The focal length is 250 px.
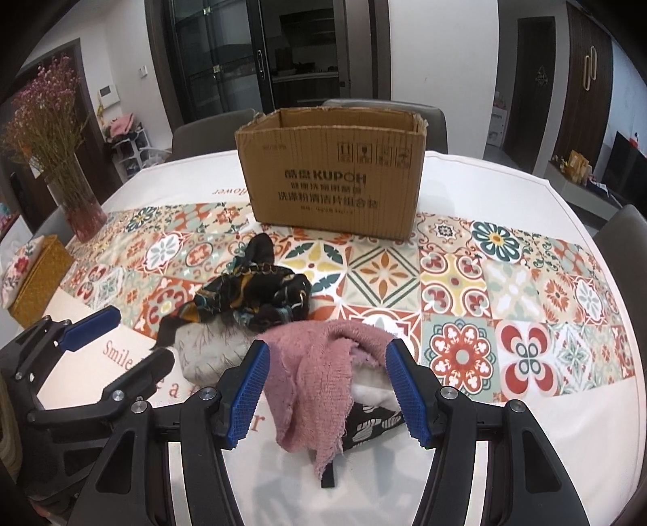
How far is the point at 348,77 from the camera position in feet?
3.87

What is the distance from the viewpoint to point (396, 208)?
28.8 cm

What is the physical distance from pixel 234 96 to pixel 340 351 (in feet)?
6.01

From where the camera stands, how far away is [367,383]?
13.6 cm

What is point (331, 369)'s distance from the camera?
131 mm

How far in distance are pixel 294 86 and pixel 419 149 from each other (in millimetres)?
3398

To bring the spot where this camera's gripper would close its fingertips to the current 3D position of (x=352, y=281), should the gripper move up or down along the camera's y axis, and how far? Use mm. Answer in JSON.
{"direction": "up", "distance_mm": 34}

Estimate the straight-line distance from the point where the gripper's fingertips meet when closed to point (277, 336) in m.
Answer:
0.08

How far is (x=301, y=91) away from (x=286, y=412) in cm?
357.4

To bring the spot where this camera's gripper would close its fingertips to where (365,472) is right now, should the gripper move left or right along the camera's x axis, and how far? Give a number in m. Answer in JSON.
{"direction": "right", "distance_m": 0.031}

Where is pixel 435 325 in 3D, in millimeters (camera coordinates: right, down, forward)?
(115, 50, 245)

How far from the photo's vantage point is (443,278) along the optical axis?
28.4 cm

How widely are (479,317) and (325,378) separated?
21.1cm

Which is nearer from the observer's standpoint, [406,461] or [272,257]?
[406,461]

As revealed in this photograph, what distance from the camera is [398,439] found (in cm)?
17.7

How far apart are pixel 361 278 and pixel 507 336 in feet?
0.62

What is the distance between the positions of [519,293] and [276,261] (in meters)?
0.33

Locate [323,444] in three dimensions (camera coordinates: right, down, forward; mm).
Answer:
(-2, 82, 104)

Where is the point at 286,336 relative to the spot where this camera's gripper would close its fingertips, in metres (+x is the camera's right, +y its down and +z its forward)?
(-0.034, 0.009, 0.063)

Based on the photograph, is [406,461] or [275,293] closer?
[406,461]

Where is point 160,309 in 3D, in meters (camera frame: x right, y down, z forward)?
(-0.228, 0.042, 0.285)

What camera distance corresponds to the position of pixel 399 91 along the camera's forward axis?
3.324 ft

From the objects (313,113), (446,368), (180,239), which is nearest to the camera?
(446,368)

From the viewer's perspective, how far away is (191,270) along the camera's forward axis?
12.85 inches

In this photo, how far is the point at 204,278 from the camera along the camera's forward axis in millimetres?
314

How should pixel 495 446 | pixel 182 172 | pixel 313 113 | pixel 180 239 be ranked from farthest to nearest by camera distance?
1. pixel 182 172
2. pixel 180 239
3. pixel 313 113
4. pixel 495 446

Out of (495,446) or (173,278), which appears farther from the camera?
(173,278)
